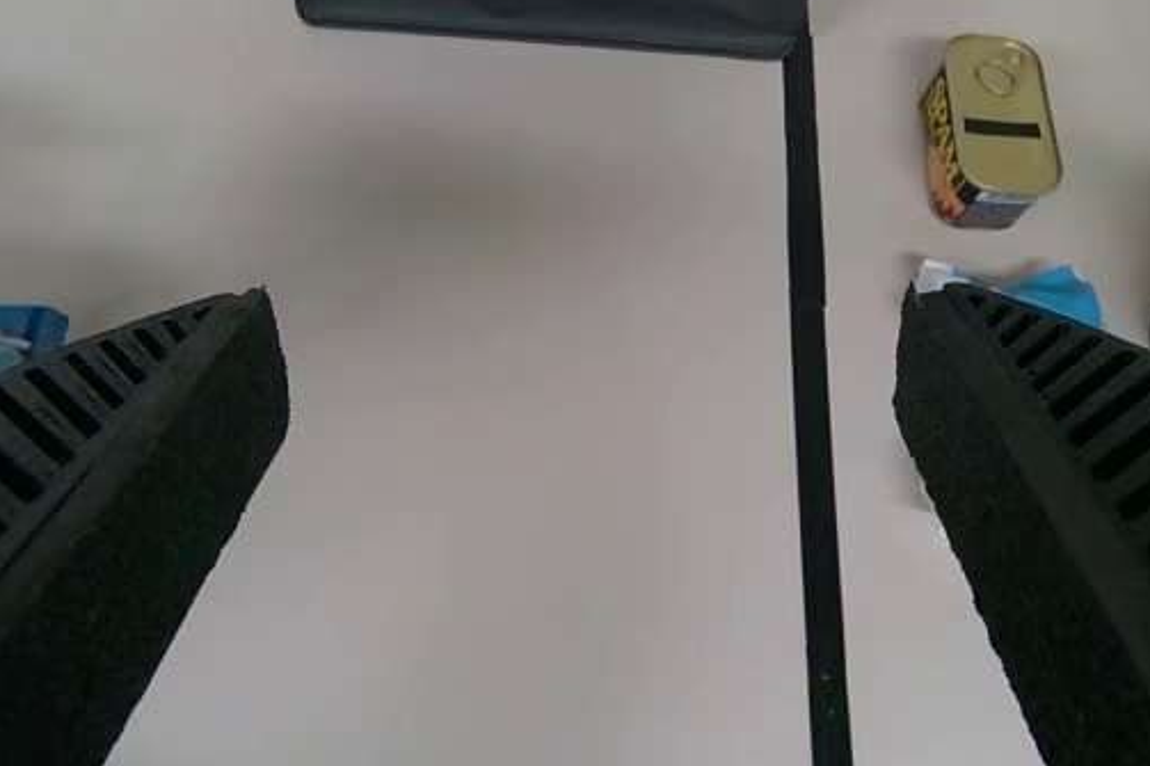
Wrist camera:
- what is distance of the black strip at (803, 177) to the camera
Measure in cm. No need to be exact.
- I'd say 51 cm.
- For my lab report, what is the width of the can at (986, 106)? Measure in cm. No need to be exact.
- I'd say 6 cm.
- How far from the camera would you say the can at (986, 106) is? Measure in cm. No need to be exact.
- 48 cm from the camera.
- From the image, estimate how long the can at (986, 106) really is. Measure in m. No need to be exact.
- I'd put the can at (986, 106) at 0.11 m.
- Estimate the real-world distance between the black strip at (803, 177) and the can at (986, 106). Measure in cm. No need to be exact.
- I get 10 cm.
